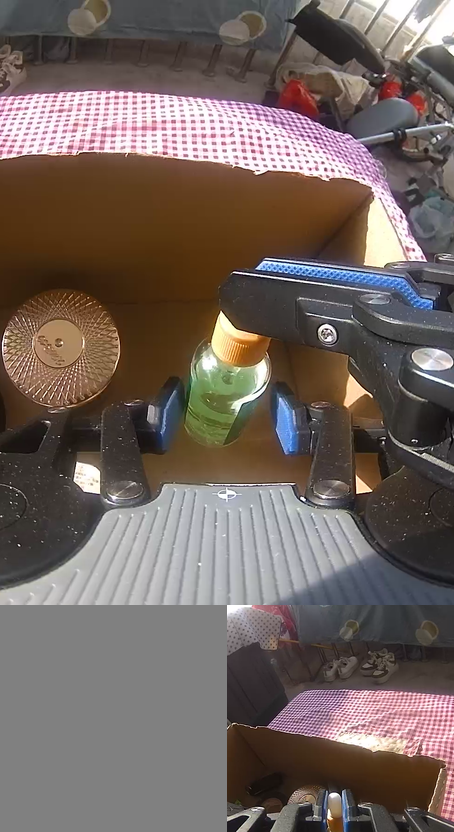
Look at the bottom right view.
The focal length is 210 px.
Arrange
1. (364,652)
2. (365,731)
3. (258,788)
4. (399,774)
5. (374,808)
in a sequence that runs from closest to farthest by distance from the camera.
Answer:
(374,808) → (399,774) → (258,788) → (365,731) → (364,652)

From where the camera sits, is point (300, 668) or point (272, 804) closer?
point (272, 804)

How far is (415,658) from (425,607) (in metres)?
0.385

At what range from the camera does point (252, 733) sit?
276mm

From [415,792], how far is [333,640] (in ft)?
5.030

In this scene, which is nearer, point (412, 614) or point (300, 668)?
point (412, 614)

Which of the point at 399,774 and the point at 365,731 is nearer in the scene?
the point at 399,774

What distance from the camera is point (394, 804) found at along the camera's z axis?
0.657ft

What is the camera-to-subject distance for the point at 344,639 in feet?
4.922

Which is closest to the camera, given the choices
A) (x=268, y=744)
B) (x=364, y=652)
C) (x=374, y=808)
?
(x=374, y=808)

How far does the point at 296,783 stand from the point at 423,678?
3.658 ft

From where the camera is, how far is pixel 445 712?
1.038 feet

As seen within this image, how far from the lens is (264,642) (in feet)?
3.750

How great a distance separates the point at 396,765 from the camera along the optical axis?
6.29 inches

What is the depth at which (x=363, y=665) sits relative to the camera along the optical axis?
1417 millimetres

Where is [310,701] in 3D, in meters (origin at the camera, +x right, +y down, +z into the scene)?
(-0.069, -0.039, 0.488)

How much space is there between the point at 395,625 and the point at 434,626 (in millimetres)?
248

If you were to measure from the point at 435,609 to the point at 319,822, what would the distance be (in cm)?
129.9

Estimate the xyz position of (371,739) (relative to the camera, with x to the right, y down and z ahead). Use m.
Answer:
(0.048, 0.032, 0.330)

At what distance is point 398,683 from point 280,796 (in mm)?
1095

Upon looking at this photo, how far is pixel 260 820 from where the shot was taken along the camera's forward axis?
0.076 meters

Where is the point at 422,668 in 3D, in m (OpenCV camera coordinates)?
(0.521, -0.331, 1.287)

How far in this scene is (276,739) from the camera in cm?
24.5
